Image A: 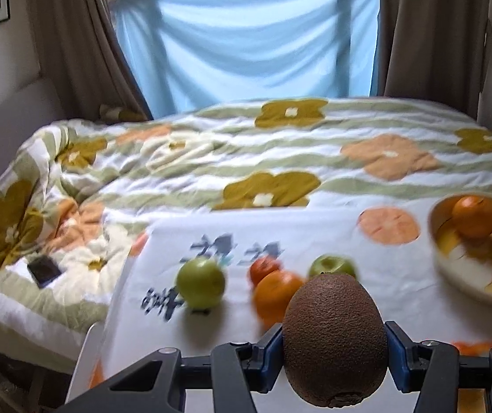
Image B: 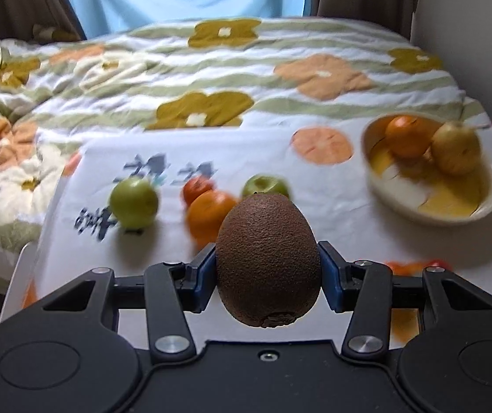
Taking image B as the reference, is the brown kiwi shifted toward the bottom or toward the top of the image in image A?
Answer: toward the bottom
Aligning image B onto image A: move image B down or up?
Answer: down
